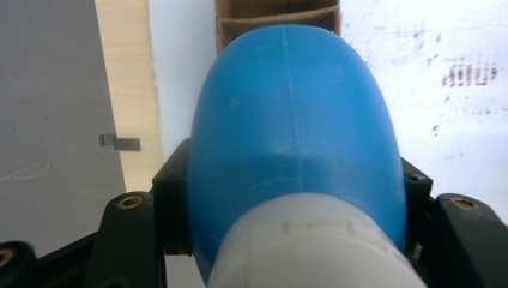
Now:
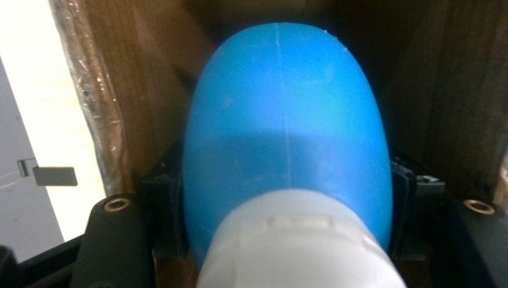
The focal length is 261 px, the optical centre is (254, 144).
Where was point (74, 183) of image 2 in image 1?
[139, 149]
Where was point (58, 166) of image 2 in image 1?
[130, 137]
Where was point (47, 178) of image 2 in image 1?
[121, 145]
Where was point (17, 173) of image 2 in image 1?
[97, 144]
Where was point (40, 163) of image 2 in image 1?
[118, 135]
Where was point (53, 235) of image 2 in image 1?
[117, 188]
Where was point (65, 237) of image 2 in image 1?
[127, 187]
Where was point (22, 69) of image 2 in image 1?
[117, 76]
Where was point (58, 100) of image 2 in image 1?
[136, 95]
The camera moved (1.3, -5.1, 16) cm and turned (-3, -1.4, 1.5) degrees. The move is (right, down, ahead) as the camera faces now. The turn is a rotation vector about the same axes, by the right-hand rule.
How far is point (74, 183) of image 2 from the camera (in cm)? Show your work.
In image 1: (139, 149)
Lens distortion: small
Corrected for the turn = (139, 149) rotated by (3, 1.4, -1.5) degrees = (147, 138)
Disparity in x = 147 − 74 = 73 px
Pixels from centre = 147 − 254 = -107 px
Depth = (focal length × move right − pixels from centre × move ahead) / disparity = (261 × 1.3 − (-107) × 16) / 73 = (339.3 − (-1712)) / 73 = 2051.3 / 73 = 28.1 cm
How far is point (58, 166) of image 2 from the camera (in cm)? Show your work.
In image 1: (130, 137)
Lens distortion: small
Corrected for the turn = (130, 137) rotated by (3, 1.4, -1.5) degrees = (137, 127)
Disparity in x = 137 − 58 = 79 px
Pixels from centre = 137 − 254 = -117 px
Depth = (focal length × move right − pixels from centre × move ahead) / disparity = (261 × 1.3 − (-117) × 16) / 79 = (339.3 − (-1872)) / 79 = 2211.3 / 79 = 28.0 cm
